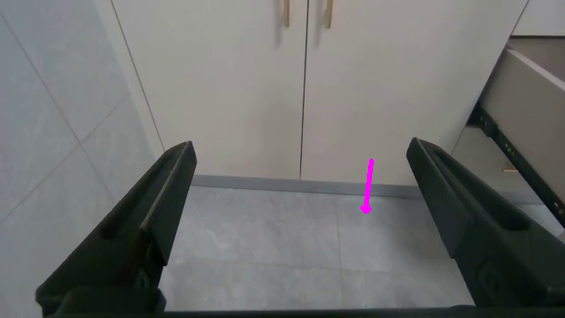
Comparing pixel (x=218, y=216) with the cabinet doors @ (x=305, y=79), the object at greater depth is pixel (x=218, y=216).
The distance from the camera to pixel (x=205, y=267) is 83.1 centimeters.
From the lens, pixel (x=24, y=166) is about 45.0 centimeters away.
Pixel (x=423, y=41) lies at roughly 60.7 centimeters from the camera.
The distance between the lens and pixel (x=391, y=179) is 90.0 centimeters.
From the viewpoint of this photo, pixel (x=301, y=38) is 62.1 centimeters away.
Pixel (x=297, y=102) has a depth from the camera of 73.0 centimeters.
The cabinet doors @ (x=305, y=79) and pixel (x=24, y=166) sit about 56.0 centimeters from each other.
